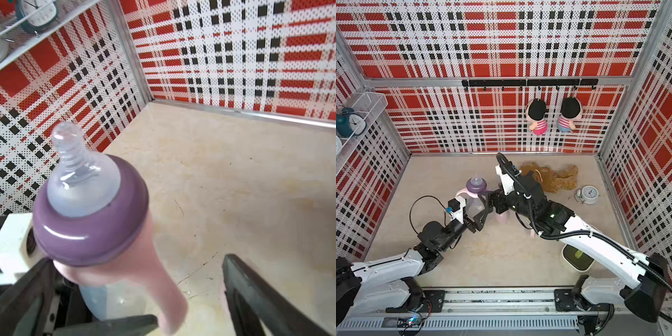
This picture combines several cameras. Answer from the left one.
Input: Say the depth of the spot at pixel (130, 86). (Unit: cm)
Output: Approximately 77.9 centimetres.
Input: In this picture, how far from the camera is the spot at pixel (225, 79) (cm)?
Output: Somewhere near 62.1 centimetres.
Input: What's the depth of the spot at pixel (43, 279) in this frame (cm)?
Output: 7.8 centimetres, roughly.
